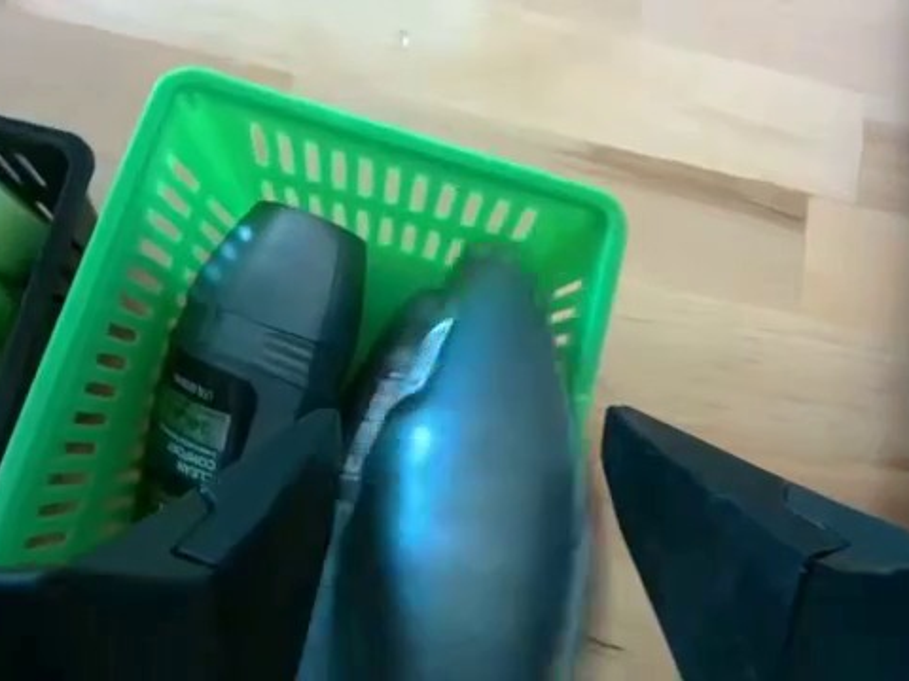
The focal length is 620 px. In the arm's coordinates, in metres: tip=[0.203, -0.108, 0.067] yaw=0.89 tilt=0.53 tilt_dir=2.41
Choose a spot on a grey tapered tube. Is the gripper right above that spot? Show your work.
Grey tapered tube: at (459, 473)
Spot straight below the gripper: (487, 443)
Offset right in the picture ≈ -0.005 m
Offset up in the picture ≈ -0.005 m
Picture right, in the arm's axes = (cos(yaw), sin(yaw)) = (cos(0.89), sin(0.89)) = (0.629, 0.777)
Picture up, in the arm's axes = (-sin(yaw), cos(yaw)) = (-0.777, 0.629)
Move = offset right × picture right + offset up × picture up = -0.005 × (0.629, 0.777) + (-0.005) × (-0.777, 0.629) = (0.001, -0.007) m
Target = tip + move = (0.203, -0.108) + (0.001, -0.007) = (0.204, -0.115) m
Distance to move = √(0.001² + (-0.007)²) = 0.007 m
Lined up (within 0.02 m)? 0.007 < 0.02, so yes
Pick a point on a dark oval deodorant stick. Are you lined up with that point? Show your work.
Dark oval deodorant stick: at (250, 350)
Spot straight below the gripper: (487, 443)
Offset right in the picture ≈ -0.051 m
Offset up in the picture ≈ 0.022 m
Picture right, in the arm's axes = (cos(yaw), sin(yaw)) = (cos(0.89), sin(0.89)) = (0.629, 0.777)
Picture up, in the arm's axes = (-sin(yaw), cos(yaw)) = (-0.777, 0.629)
Move = offset right × picture right + offset up × picture up = -0.051 × (0.629, 0.777) + 0.022 × (-0.777, 0.629) = (-0.049, -0.026) m
Target = tip + move = (0.203, -0.108) + (-0.049, -0.026) = (0.154, -0.134) m
Distance to move = √((-0.049)² + (-0.026)²) = 0.055 m
Lined up (within 0.02 m)? 0.055 ≥ 0.02, so no
